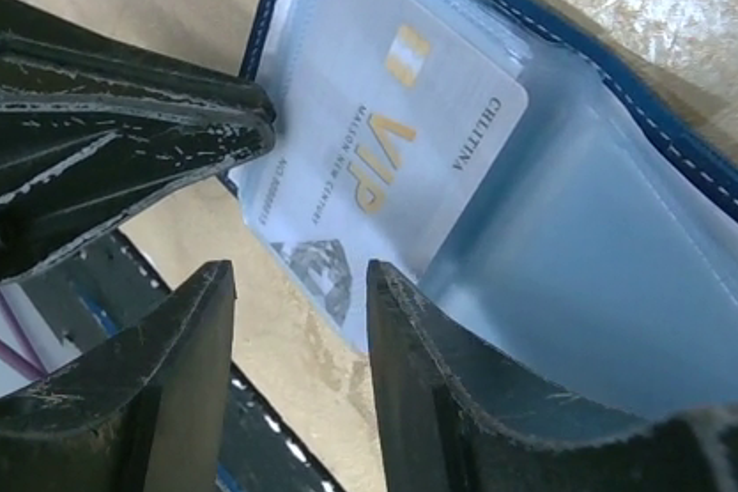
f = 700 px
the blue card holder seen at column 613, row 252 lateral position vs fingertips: right by 5.3cm
